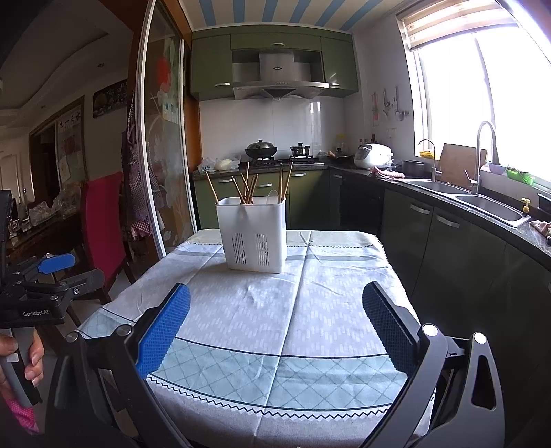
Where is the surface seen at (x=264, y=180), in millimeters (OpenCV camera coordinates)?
(-86, -421, 1867)

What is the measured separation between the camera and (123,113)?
1.85 m

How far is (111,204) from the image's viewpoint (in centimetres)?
97.7

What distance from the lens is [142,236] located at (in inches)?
52.31

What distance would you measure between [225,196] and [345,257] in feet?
5.04

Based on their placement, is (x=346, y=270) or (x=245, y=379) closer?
(x=245, y=379)

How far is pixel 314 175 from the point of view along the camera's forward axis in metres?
1.90

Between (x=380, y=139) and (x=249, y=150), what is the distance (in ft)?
4.25

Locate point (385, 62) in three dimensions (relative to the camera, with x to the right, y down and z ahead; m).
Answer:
(1.046, -1.550, 1.330)

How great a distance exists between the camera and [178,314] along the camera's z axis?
0.09m

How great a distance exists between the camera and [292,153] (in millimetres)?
2106

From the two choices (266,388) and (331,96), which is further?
(331,96)

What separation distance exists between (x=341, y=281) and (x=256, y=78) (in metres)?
2.35

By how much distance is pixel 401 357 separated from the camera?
0.204 ft

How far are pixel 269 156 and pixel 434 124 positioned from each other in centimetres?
156.3

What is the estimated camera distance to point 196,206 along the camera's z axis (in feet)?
6.13

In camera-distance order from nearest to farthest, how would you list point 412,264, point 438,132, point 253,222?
point 253,222, point 412,264, point 438,132
